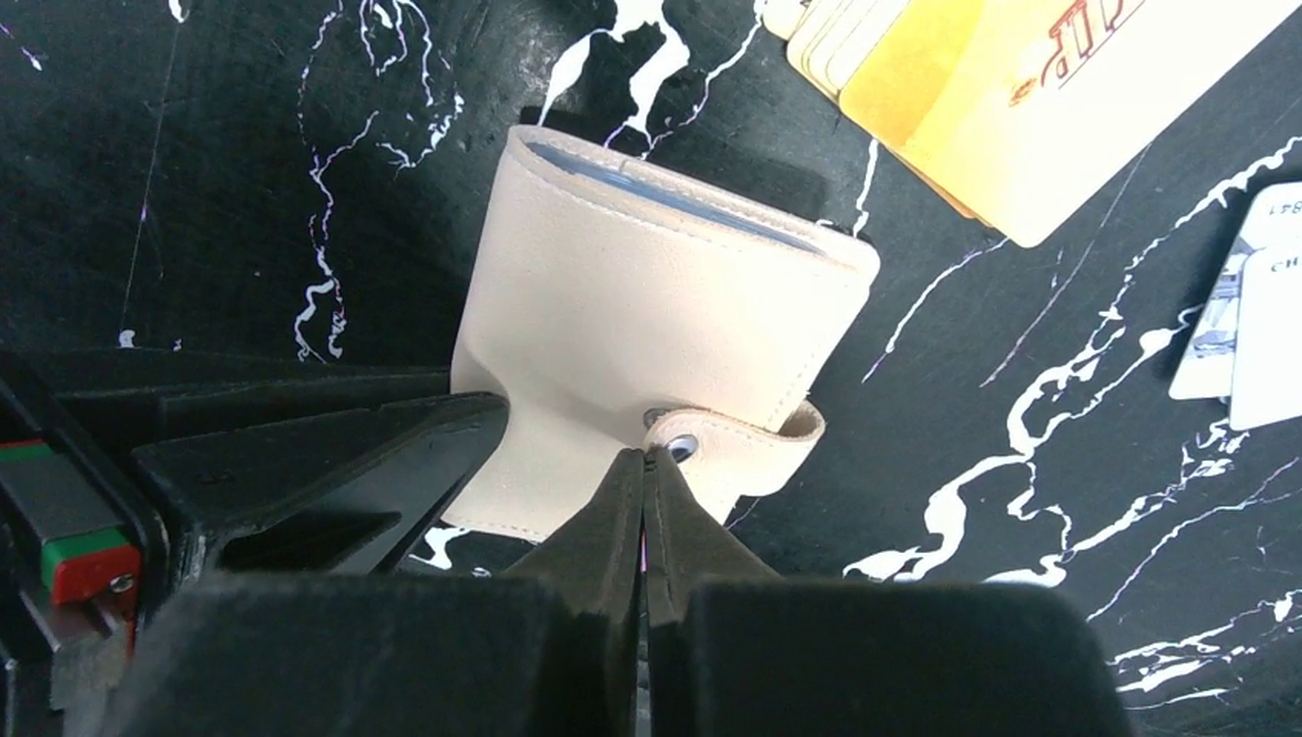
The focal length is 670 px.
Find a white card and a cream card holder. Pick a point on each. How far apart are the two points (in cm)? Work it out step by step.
White card: at (1267, 353), depth ≈ 15.1 cm
Cream card holder: at (667, 300), depth ≈ 13.6 cm
Difference across the image ≈ 13.9 cm
Depth difference = 15.1 - 13.6 = 1.5 cm
Distance = √(difference across the image² + depth difference²) = √(13.9² + 1.5²) = 14.0 cm
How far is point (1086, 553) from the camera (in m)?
0.203
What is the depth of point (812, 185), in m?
0.135
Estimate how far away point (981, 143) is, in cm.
12.3
